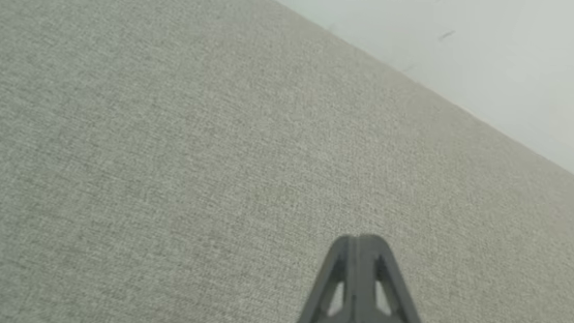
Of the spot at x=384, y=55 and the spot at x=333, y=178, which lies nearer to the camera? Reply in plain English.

That would be the spot at x=333, y=178.

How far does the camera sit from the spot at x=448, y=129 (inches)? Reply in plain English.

14.8 inches.

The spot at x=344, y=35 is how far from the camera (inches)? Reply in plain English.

Its depth is about 22.7 inches.

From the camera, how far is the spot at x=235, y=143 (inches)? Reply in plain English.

That's 9.5 inches.

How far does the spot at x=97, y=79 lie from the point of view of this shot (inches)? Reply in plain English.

Somewhere near 9.1 inches.

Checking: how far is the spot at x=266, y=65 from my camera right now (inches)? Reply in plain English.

It's roughly 11.9 inches from the lens.

